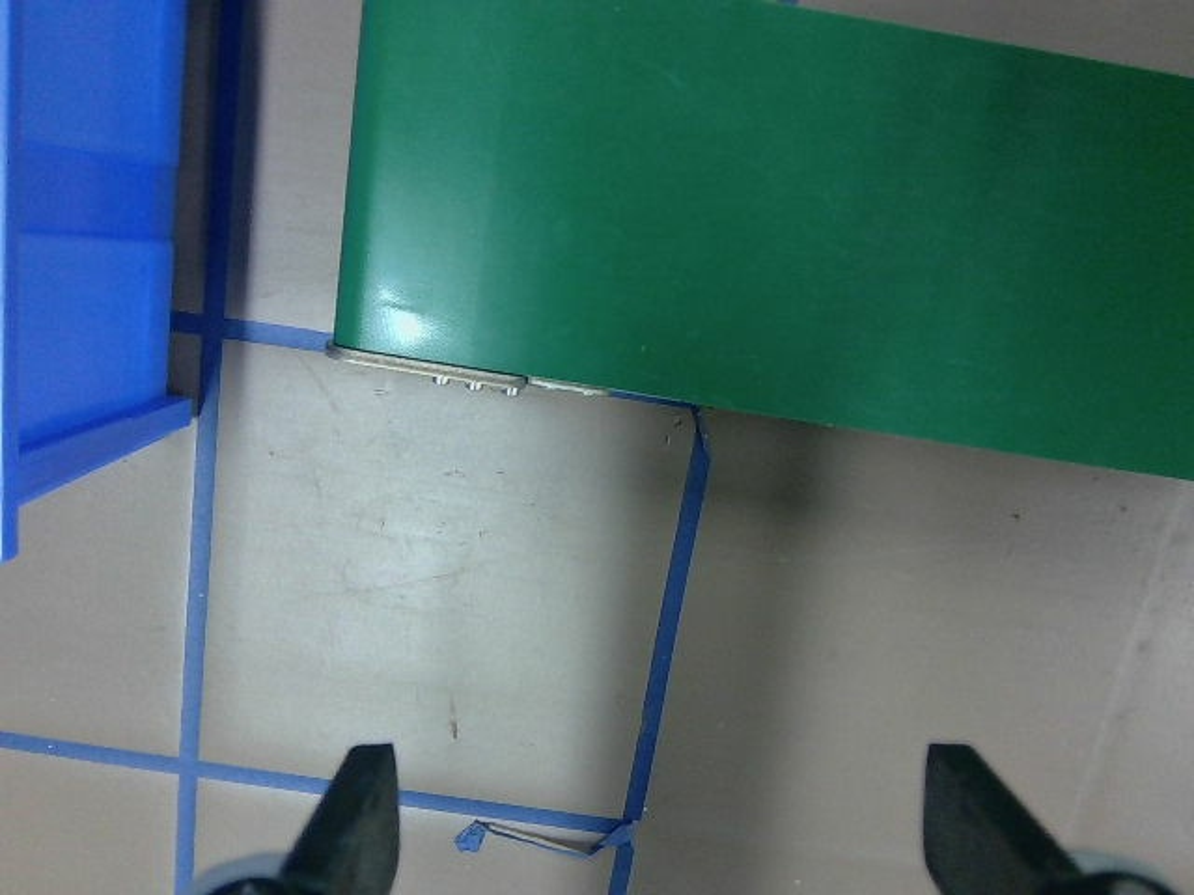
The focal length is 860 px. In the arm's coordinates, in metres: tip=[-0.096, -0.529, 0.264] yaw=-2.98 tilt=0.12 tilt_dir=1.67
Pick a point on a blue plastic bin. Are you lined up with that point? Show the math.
Blue plastic bin: at (88, 66)
Where the gripper would land: (631, 447)
Gap right in the image ≈ -0.197 m
Gap up in the image ≈ 0.161 m
Image right, in the arm's axes = (cos(yaw), sin(yaw)) = (cos(-2.98), sin(-2.98)) = (-0.987, -0.161)
Image up, in the arm's axes = (-sin(yaw), cos(yaw)) = (0.161, -0.987)
Move = gap right × image right + gap up × image up = -0.197 × (-0.987, -0.161) + 0.161 × (0.161, -0.987) = (0.220, -0.127) m
New position = tip + move = (-0.096, -0.529) + (0.220, -0.127) = (0.124, -0.656) m
Distance to move = √(0.220² + (-0.127)²) = 0.254 m
Lined up (within 0.02 m)? 0.254 ≥ 0.02, so no
